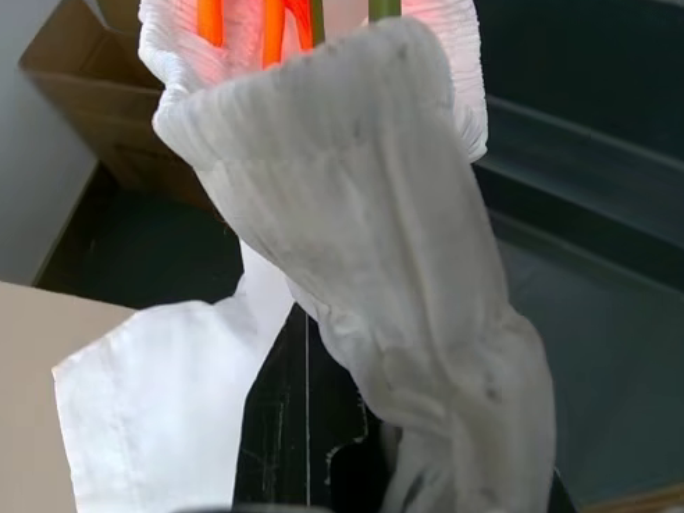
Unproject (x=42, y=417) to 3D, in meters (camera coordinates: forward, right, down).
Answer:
(0.285, -0.161, 0.087)

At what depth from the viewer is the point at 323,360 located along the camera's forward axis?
0.077 meters

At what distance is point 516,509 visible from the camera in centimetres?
7.5

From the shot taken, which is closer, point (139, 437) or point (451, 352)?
point (451, 352)

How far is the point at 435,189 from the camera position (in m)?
0.081

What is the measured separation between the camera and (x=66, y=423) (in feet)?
0.920

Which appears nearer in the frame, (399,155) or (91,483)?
(399,155)

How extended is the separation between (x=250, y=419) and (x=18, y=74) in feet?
3.562

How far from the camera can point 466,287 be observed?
0.267ft

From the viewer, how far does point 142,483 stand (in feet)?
0.860

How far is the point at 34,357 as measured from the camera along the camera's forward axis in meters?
0.305

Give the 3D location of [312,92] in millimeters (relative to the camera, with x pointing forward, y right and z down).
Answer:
(77, -4, -23)

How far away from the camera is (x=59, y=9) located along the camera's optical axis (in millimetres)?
1017

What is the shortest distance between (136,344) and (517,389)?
0.868 feet

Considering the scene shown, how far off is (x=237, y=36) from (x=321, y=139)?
4.3cm

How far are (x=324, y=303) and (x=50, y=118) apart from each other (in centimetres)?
112.5

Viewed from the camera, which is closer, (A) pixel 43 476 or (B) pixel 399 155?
(B) pixel 399 155

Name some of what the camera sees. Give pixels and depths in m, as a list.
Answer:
- gathered waistband (339, 145): 0.079 m
